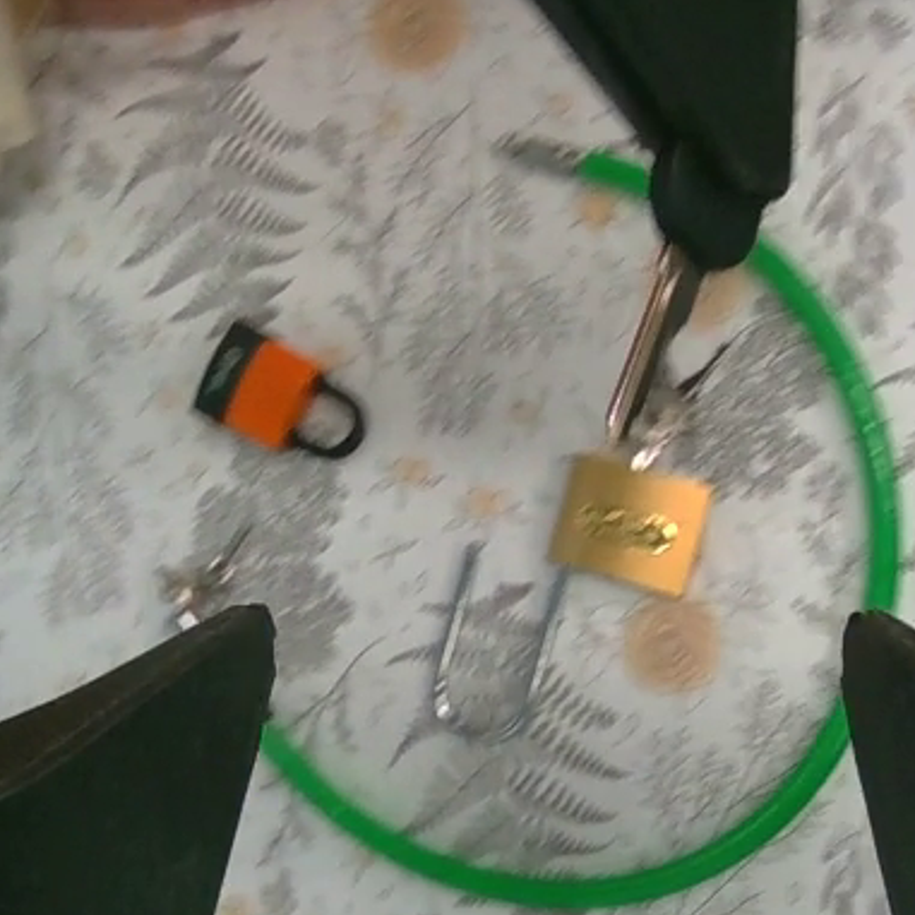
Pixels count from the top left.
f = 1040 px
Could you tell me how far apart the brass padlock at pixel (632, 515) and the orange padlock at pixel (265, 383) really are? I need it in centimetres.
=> Close to 16.5 cm.
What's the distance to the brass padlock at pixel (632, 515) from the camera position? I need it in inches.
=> It's about 15.9 in away.
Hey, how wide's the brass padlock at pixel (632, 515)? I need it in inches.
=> Just about 2.2 in.
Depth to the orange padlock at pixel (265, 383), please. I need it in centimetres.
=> Close to 43.5 cm.
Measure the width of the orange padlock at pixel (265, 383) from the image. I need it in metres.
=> Best guess: 0.041 m.
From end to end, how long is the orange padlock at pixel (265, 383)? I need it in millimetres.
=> Looks like 71 mm.
